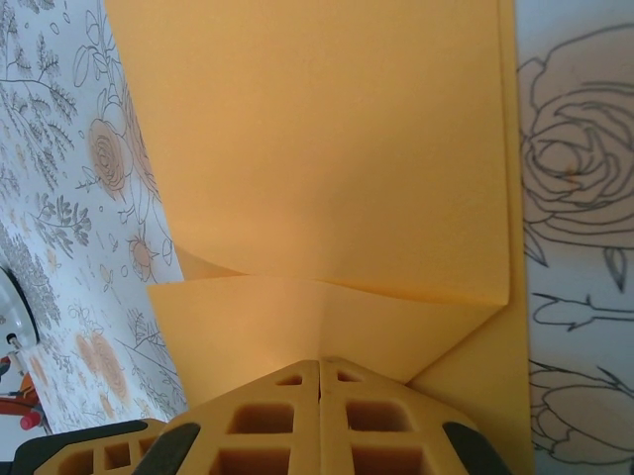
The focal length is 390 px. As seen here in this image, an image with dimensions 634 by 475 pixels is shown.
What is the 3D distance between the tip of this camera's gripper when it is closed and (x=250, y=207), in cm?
4.5

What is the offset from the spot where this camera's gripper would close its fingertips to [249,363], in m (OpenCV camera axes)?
(-0.021, 0.004, 0.022)

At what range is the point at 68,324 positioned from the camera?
265 millimetres

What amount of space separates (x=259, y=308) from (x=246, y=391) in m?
0.030

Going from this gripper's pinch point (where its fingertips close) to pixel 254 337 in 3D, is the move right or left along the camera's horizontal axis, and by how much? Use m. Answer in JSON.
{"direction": "left", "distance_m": 0.018}

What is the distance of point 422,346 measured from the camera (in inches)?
2.81

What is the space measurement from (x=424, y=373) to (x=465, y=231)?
1.17 inches

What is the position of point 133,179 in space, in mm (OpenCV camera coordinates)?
(-63, -19, 132)

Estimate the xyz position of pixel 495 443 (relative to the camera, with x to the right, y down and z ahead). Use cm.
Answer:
(3.1, 3.6, 6.7)

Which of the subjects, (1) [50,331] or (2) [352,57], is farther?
(1) [50,331]

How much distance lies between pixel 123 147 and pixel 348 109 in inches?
3.73

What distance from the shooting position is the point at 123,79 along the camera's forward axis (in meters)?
0.117

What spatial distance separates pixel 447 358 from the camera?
2.70 inches

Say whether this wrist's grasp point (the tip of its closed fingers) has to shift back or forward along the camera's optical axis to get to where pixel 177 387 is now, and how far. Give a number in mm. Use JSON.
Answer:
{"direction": "forward", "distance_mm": 69}

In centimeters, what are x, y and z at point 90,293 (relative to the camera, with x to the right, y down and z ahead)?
(-12.1, 3.0, 20.7)

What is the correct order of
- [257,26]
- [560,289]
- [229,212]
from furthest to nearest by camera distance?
[229,212]
[257,26]
[560,289]

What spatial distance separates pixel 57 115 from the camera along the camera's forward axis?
0.162 meters

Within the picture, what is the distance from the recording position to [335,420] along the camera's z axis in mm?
65

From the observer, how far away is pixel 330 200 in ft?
0.251

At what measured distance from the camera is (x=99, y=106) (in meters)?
0.133

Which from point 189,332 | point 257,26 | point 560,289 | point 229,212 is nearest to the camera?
point 560,289

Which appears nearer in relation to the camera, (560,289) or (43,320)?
(560,289)

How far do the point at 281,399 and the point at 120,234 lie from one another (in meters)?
0.114

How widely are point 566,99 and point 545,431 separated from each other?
0.050 meters

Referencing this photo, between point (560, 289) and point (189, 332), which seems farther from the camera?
point (189, 332)

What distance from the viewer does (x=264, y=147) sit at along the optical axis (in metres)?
0.084
